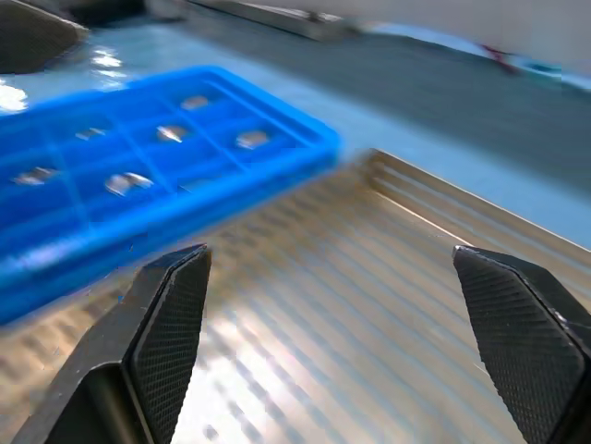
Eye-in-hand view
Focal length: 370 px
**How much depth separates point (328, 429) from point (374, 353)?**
2.9 cm

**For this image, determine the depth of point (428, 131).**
39.5 cm

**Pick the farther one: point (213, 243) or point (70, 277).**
Point (213, 243)

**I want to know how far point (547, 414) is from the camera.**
6.5 cm

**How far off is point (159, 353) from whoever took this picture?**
6.8 cm

